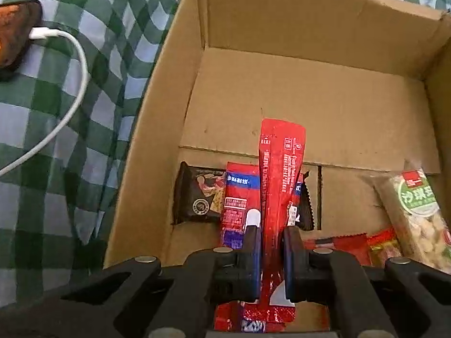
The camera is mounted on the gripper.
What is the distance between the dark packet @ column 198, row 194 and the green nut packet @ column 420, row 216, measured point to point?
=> ~19.0 cm
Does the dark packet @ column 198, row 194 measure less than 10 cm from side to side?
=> Yes
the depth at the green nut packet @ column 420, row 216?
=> Estimated at 28.4 cm.
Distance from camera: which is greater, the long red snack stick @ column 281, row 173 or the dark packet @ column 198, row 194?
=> The dark packet is further away.
